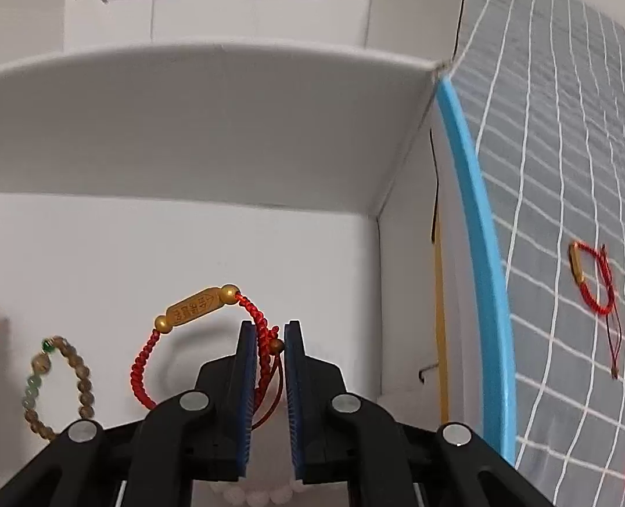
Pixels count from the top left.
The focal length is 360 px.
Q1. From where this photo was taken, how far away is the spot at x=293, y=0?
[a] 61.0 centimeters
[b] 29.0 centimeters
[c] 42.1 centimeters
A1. [b] 29.0 centimeters

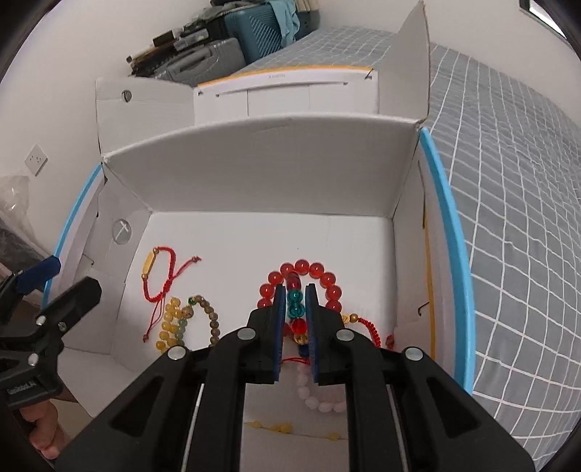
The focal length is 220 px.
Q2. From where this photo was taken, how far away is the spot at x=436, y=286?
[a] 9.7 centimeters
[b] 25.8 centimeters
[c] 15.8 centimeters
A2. [a] 9.7 centimeters

